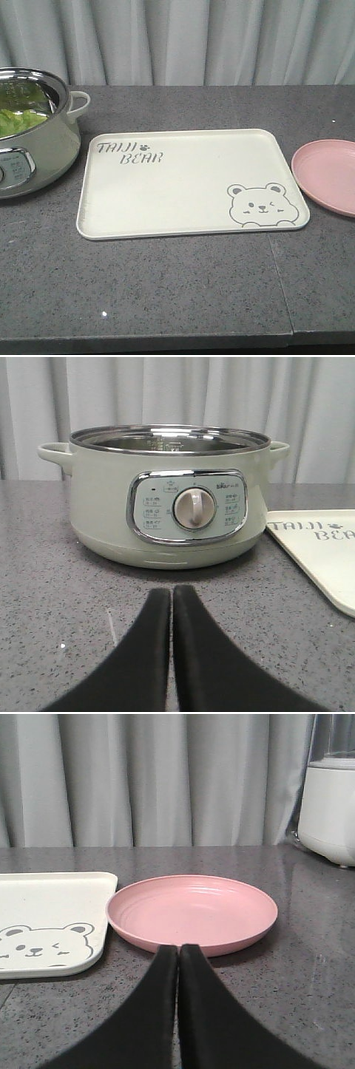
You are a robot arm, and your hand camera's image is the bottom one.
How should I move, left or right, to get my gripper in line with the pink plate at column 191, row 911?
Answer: Easy: right.
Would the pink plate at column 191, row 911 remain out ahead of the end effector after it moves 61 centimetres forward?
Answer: no
